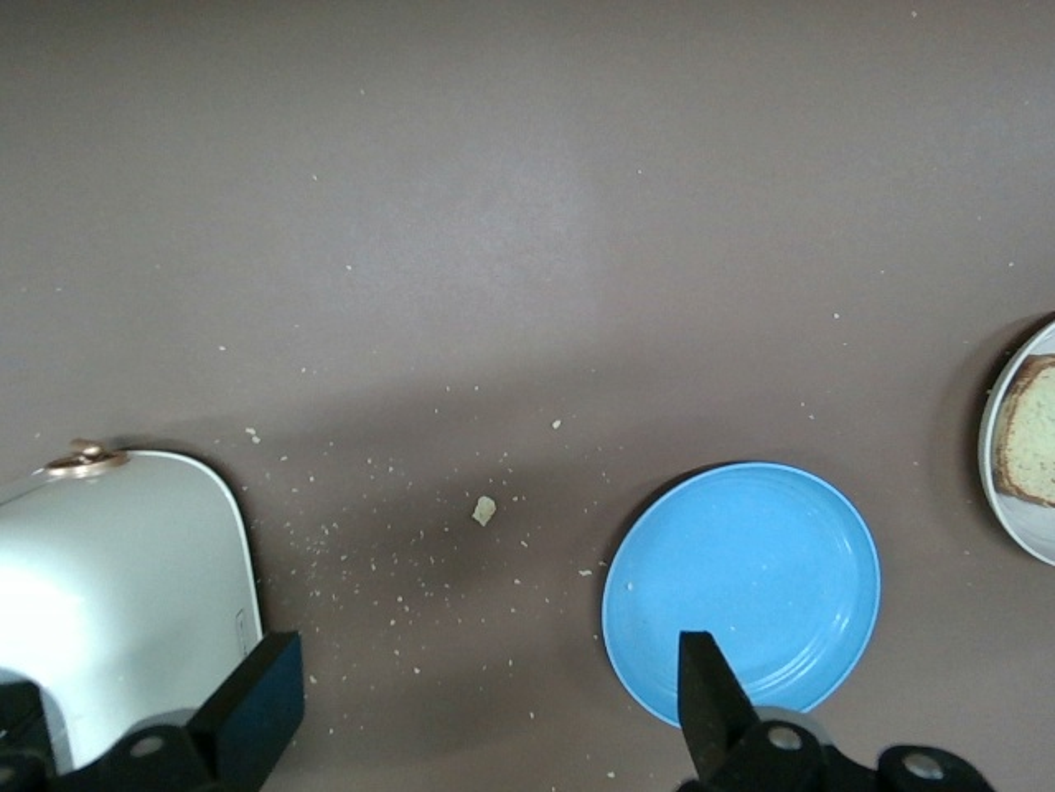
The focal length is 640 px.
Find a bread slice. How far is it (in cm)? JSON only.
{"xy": [1024, 449], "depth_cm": 44.0}
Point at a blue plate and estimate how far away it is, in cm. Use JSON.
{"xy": [755, 556], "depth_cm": 44.9}
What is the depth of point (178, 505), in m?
0.344
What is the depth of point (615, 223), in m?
0.411
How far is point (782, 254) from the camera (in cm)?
42.6
